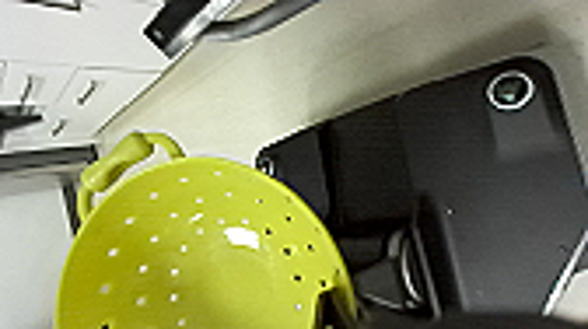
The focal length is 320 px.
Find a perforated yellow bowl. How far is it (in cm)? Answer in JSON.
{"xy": [204, 253], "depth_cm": 17.6}
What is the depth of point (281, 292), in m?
0.17
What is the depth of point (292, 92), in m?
1.10
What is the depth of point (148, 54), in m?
1.22
